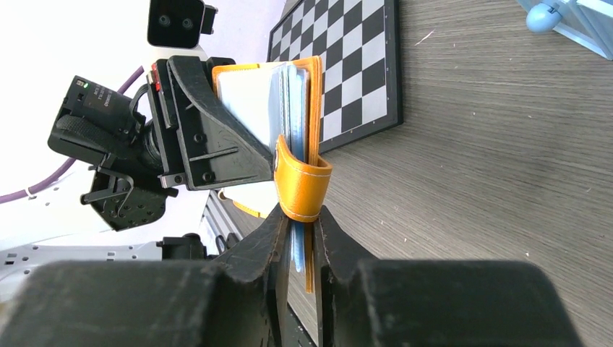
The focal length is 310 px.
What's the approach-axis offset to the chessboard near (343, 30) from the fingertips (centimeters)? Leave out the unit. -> 33.9
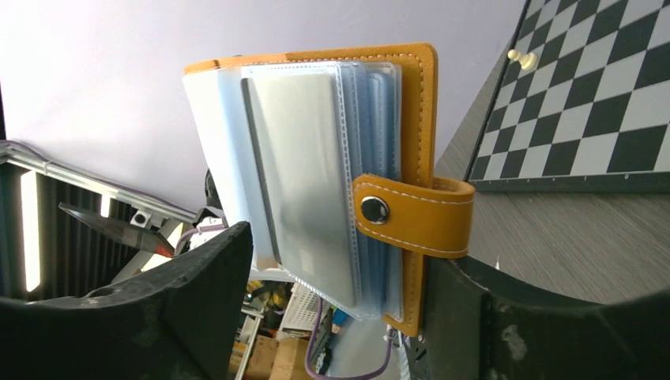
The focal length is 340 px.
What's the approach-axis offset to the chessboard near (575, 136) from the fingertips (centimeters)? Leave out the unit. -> 15.6
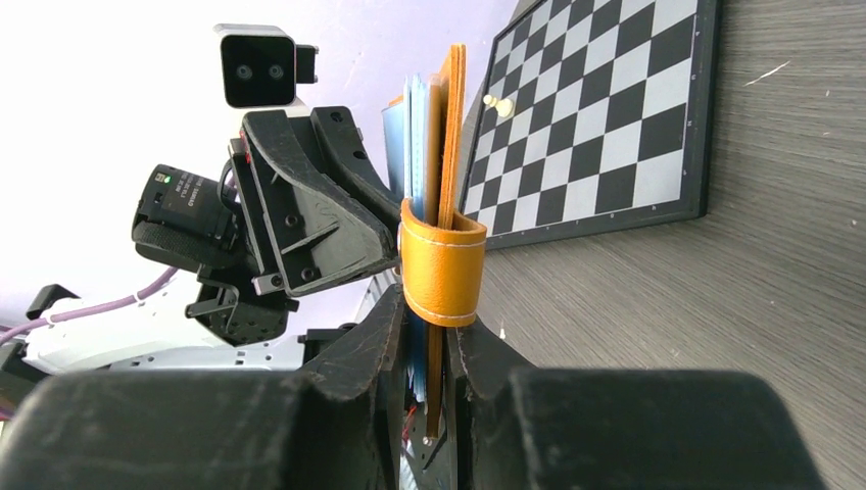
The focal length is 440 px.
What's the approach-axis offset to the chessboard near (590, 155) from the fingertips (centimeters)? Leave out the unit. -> 21.0
